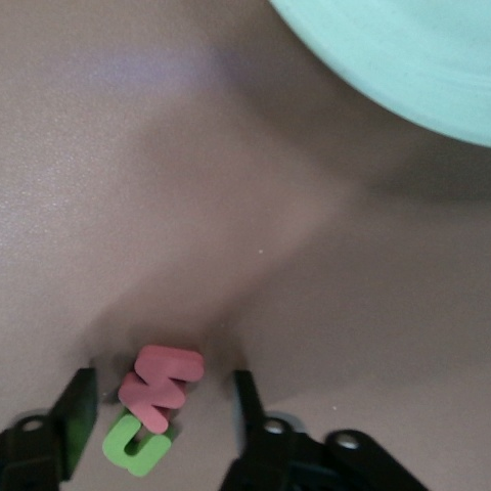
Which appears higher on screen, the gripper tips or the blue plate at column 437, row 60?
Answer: the blue plate at column 437, row 60
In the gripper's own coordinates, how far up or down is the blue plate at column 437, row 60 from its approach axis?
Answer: 11.9 cm up
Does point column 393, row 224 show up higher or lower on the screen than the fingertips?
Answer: higher
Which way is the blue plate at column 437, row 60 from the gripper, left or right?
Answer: right
